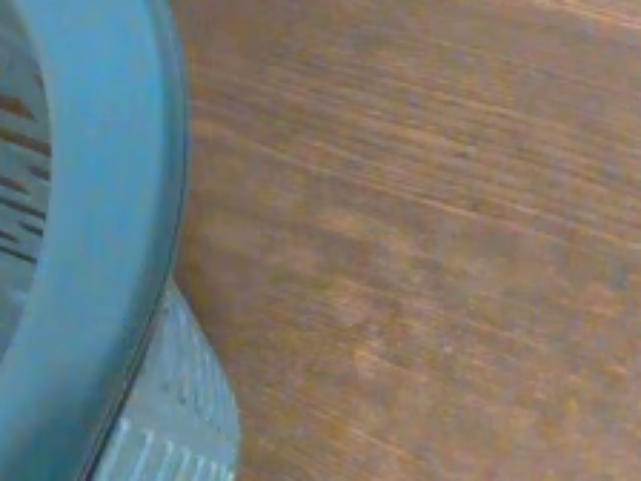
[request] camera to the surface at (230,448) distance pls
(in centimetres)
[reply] 36.0 cm.
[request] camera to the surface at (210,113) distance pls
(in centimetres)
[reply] 44.7 cm.
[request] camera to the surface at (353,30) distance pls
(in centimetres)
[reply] 44.9 cm.
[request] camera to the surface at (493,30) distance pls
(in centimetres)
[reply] 43.7 cm.
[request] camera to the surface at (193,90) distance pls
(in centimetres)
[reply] 45.2 cm.
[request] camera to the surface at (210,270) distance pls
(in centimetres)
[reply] 42.1 cm.
